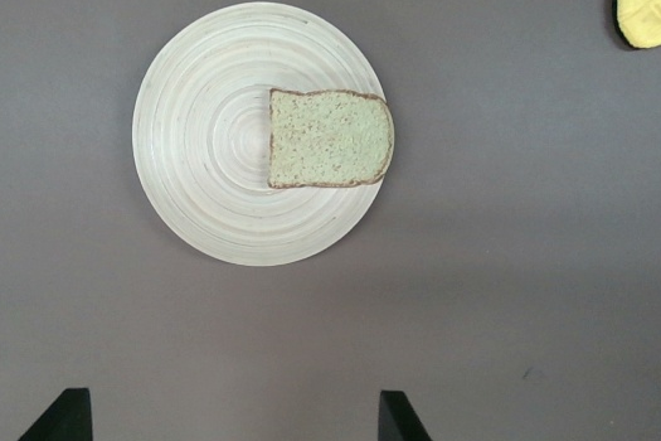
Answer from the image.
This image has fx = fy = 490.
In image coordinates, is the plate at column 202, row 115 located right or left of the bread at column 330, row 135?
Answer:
left
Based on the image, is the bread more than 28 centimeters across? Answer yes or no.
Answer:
no
